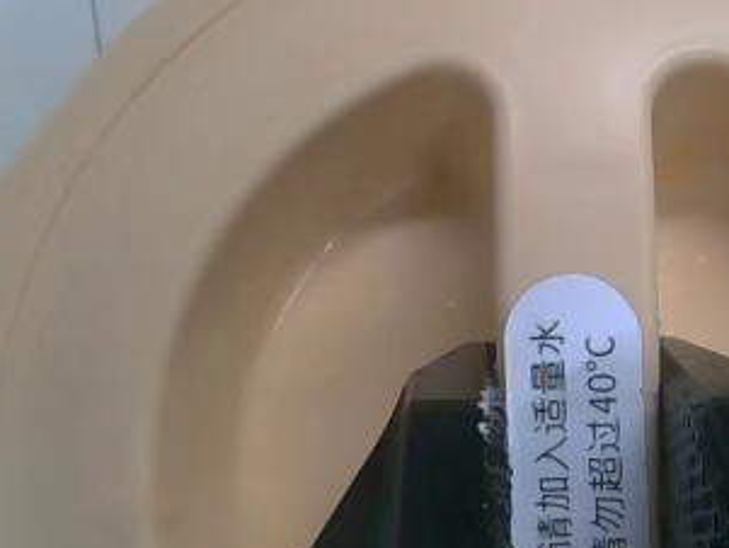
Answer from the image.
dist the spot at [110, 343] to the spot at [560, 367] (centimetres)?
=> 4.8 centimeters
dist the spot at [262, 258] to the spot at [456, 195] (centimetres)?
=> 2.4 centimeters
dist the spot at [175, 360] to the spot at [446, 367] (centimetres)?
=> 3.1 centimeters
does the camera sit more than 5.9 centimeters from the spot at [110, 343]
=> yes
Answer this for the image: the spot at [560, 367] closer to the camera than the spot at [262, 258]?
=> yes
